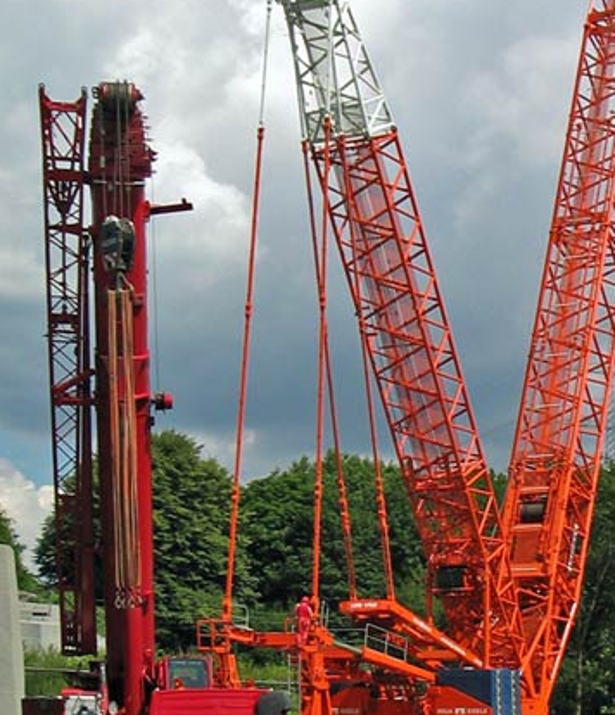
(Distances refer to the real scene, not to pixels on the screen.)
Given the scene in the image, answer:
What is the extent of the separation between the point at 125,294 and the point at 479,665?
17.2 m

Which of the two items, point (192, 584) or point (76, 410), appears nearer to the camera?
point (76, 410)

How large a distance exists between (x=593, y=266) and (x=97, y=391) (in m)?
18.6

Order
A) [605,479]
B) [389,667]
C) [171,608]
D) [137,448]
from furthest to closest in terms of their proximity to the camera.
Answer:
[171,608] → [605,479] → [389,667] → [137,448]

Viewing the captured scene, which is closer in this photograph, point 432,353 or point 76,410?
point 76,410

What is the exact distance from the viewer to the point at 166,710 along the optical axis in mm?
19334

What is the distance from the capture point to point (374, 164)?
3981 cm

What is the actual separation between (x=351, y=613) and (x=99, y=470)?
1099 cm

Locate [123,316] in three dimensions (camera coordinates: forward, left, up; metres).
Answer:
(25.53, 3.05, 0.68)

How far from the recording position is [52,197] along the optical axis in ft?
93.2

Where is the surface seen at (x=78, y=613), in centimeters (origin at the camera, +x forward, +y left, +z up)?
(2852, 420, -471)

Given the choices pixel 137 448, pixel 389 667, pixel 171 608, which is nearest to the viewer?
pixel 137 448

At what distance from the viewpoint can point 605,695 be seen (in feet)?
165

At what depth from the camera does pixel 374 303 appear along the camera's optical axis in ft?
132

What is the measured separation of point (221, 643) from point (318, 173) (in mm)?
13997

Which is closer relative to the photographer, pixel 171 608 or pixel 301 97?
pixel 301 97

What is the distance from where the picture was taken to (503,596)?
39733mm

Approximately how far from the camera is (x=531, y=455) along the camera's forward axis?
1647 inches

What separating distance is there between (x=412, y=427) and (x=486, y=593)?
4730 millimetres

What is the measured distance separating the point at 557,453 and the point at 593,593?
12.5m

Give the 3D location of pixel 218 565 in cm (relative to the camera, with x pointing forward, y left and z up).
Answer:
(7734, 444, -1043)

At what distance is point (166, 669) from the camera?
23.1 m

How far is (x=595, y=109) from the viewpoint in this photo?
41.8m
